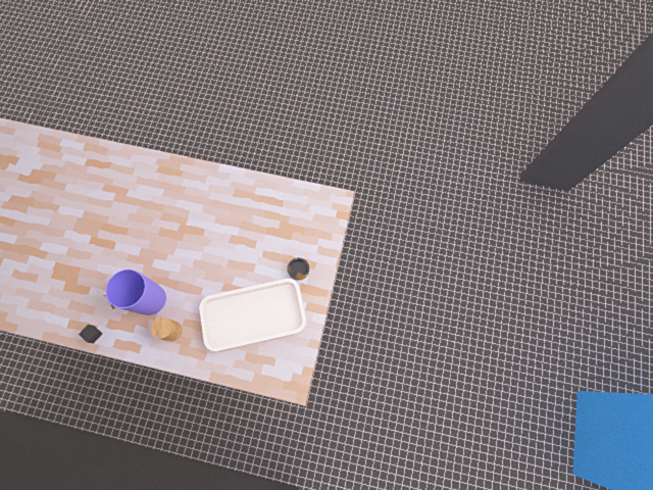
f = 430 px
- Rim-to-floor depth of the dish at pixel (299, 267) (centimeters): 1.6 centimeters
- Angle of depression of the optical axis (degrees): 73 degrees
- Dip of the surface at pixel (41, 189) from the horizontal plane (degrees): 0 degrees
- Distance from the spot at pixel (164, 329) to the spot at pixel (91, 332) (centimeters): 18.2 centimeters
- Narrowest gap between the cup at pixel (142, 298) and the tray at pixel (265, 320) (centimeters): 9.0 centimeters
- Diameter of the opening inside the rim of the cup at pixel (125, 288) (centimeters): 7.8 centimeters
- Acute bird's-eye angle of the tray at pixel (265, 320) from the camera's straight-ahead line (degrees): 79 degrees
